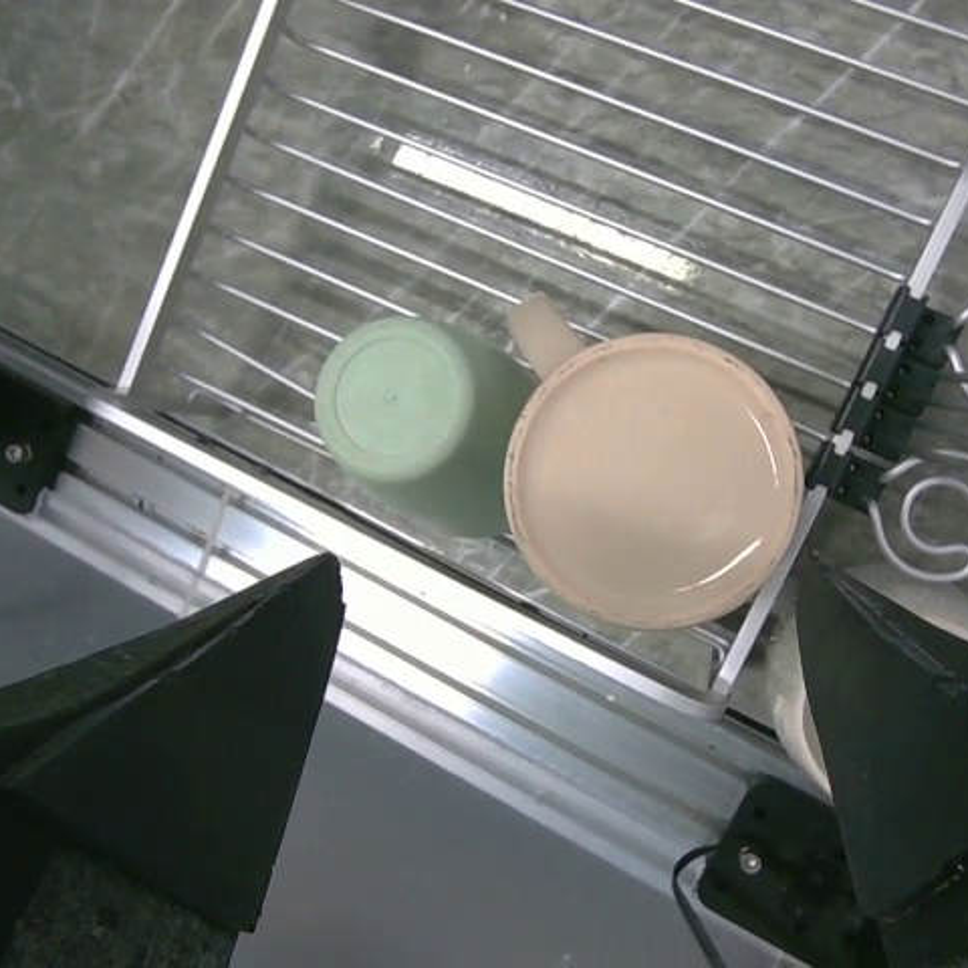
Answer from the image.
So that the arms' paths don't cross, which object should the left-hand arm in the image handle, the light green mug near (422,402) or the tan mug near (654,485)?
Answer: The light green mug
Does nudging the light green mug near (422,402) toward the right edge of the picture mean closing in on the tan mug near (654,485) sideways?
Answer: Yes
